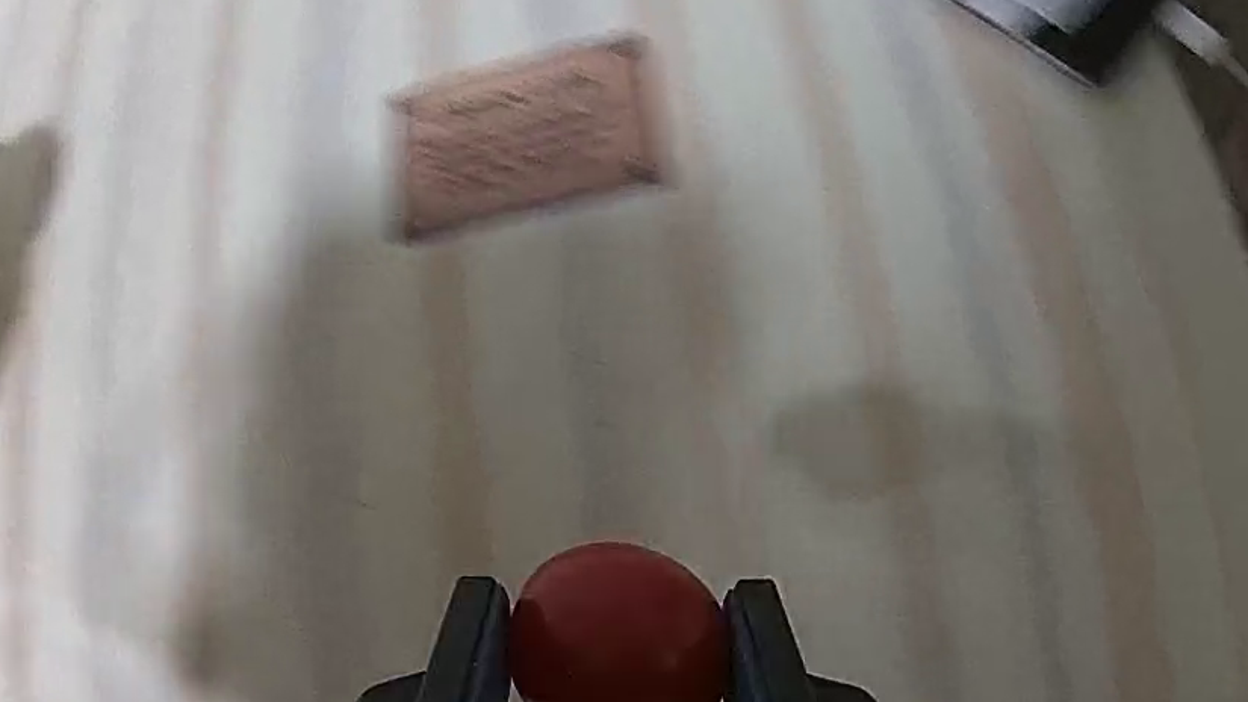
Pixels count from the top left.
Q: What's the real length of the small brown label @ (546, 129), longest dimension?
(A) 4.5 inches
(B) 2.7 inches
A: (B) 2.7 inches
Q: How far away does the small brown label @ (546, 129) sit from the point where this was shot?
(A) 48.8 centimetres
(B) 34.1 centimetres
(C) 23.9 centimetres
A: (C) 23.9 centimetres
